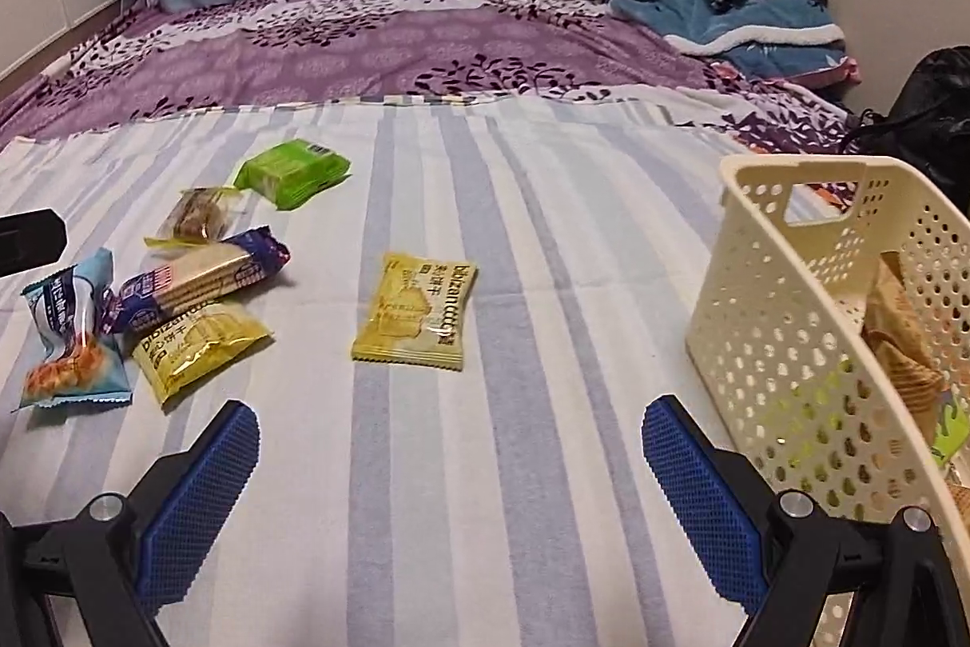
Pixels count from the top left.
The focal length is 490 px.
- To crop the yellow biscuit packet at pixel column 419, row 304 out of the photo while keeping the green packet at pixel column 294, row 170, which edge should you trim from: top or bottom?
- bottom
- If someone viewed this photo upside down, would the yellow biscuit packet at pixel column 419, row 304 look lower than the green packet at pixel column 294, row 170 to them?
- no
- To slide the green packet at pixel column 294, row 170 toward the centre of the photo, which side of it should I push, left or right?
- left
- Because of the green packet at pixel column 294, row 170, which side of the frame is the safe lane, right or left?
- right
